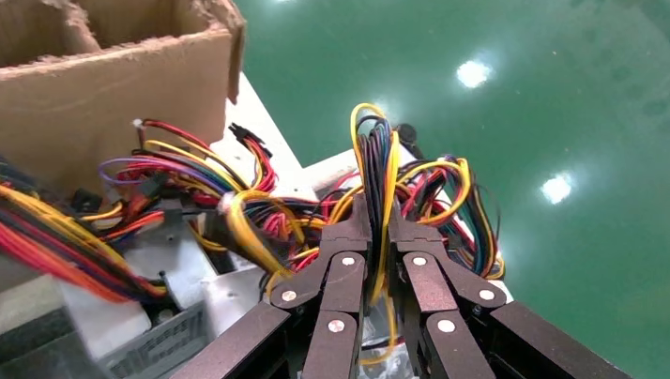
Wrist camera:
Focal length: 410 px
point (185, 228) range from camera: 30.0 centimeters
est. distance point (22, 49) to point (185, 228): 20.9 centimeters
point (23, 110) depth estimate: 28.7 centimeters
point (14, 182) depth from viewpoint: 26.4 centimeters
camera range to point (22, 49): 34.4 centimeters
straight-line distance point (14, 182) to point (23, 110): 5.6 centimeters
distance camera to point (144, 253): 28.4 centimeters
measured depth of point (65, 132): 31.9 centimeters
